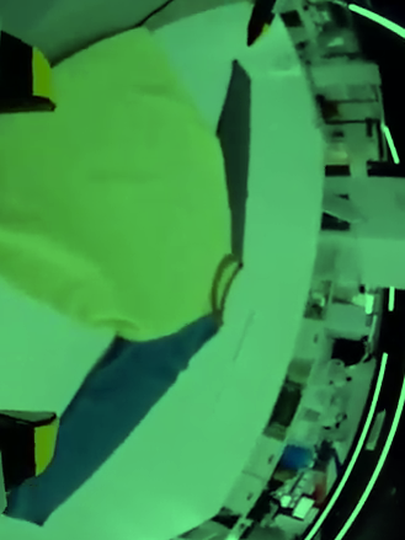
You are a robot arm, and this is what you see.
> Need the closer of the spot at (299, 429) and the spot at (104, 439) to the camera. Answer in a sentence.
It looks like the spot at (104, 439) is nearer.
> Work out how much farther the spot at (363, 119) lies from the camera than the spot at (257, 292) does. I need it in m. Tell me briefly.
3.977 m behind.
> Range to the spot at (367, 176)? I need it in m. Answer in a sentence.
Its depth is about 2.819 m.
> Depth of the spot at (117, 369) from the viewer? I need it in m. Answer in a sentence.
The spot at (117, 369) sits about 0.280 m away.
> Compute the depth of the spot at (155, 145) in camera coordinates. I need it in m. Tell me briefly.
0.297 m, roughly.
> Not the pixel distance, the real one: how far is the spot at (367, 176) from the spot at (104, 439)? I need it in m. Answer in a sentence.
It's about 3.757 m.
